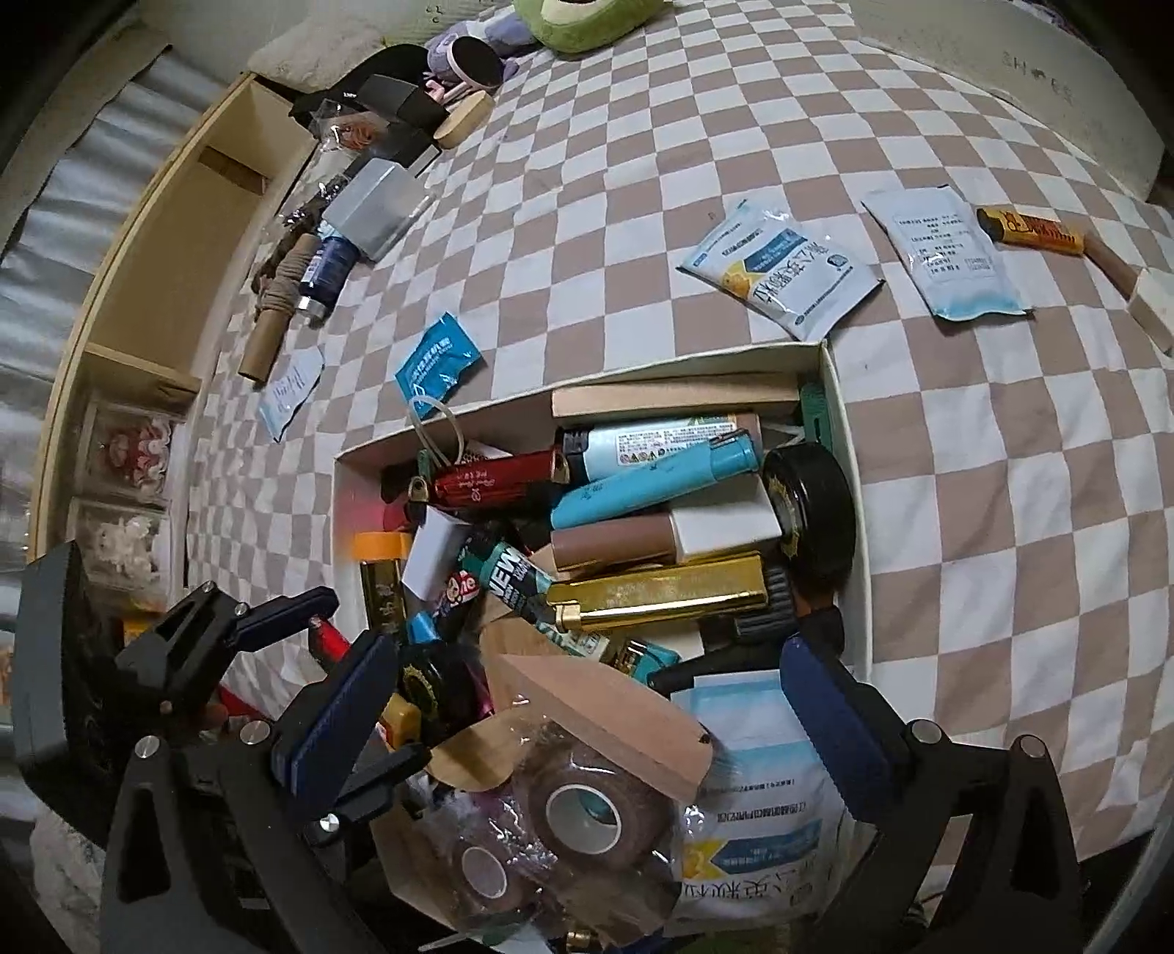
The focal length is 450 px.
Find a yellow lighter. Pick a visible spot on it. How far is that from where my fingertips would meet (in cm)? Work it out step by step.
Where the fingertips would meet: at (595, 629), depth ≈ 12.9 cm
Yellow lighter: at (731, 584), depth ≈ 14.9 cm
Ahead = object depth - fingertip depth = 14.9 - 12.9 = 2.0 cm
Right of the fingertips ≈ 4.7 cm
Down from the fingertips ≈ -0.9 cm
Distance = √(ahead² + right² + down²) = √(2.0² + 4.7² + (-0.9)²) = 5.2 cm
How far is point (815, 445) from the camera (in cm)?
14.3
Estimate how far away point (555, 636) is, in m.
0.18
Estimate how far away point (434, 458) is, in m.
0.22
